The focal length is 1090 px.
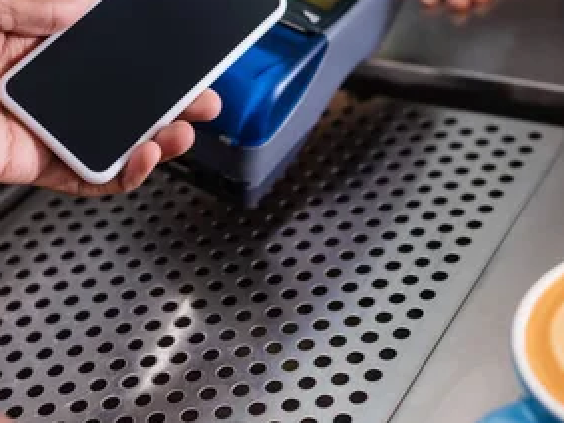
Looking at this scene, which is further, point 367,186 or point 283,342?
point 367,186

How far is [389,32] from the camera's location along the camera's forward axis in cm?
85

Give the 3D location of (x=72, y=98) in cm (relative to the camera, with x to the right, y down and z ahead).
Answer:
(-12, -6, 62)

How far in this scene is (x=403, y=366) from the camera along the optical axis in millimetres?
567

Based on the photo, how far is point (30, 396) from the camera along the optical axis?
589 millimetres

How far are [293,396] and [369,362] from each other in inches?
1.8

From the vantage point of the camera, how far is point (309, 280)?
0.64 m

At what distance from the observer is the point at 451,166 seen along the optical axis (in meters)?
0.72

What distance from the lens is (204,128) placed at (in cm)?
64

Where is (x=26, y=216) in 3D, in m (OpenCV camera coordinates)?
(-0.17, 0.00, 0.73)

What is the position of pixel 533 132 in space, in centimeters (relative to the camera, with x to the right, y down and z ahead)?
(17, -5, 74)

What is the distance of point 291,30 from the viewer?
657 mm

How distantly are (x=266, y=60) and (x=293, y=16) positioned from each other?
0.12 ft

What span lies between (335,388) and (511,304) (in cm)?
11

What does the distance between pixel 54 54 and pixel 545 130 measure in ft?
1.09

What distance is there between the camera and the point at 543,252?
618 mm

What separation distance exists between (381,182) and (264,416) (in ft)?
0.70

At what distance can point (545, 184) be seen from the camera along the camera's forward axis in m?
0.67

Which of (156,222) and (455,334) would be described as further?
(156,222)

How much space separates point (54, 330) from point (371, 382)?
0.63 ft
